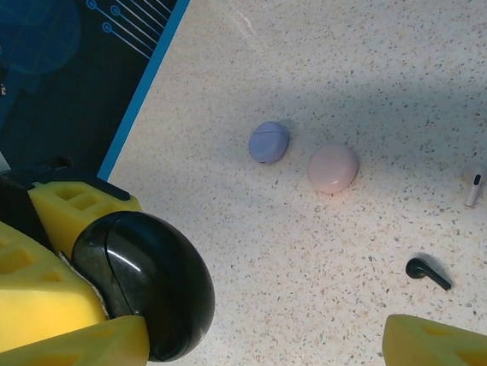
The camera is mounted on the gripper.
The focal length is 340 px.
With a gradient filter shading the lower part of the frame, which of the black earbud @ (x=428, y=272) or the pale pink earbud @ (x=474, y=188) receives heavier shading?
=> the black earbud
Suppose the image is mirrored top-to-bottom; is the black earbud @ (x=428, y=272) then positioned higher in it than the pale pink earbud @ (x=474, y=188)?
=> yes
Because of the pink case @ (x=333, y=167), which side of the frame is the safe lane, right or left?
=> left
